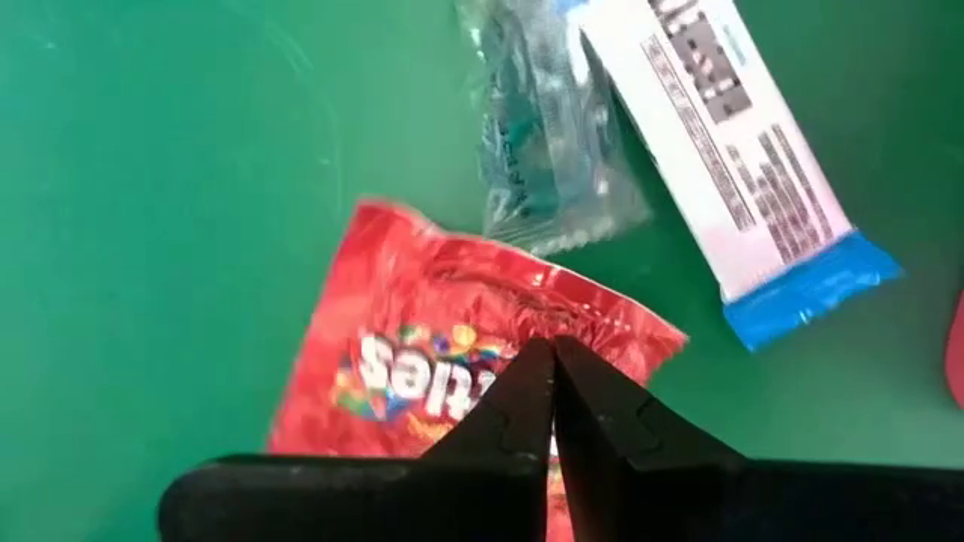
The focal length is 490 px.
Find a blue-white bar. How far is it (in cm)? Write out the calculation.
Position in the image: (725, 136)
Endpoints: (664, 181), (787, 106)
Apparent size = √((787 − 664)² + (181 − 106)²) = 144 px
Actual size ≈ 2.9 cm
Depth = focal length × actual size ÷ apparent size = 490 × 2.9 ÷ 144 = 9.9 cm
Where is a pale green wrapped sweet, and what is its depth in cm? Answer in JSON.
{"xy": [543, 143], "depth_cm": 10.8}
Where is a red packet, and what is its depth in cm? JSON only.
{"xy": [407, 362], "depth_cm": 11.5}
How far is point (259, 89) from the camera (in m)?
0.12
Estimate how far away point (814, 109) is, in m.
0.11
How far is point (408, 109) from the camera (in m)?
0.12
